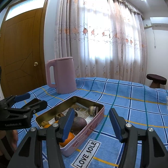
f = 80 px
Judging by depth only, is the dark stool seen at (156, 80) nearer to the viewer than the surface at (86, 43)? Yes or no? No.
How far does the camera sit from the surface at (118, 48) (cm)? Roughly 125.1 cm from the viewpoint.
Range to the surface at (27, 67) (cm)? It's about 86.6 cm away.
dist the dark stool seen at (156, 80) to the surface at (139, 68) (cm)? Around 56.9 cm.
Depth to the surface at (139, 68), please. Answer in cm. Roughly 166.0 cm.
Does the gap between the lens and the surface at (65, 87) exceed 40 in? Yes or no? No.
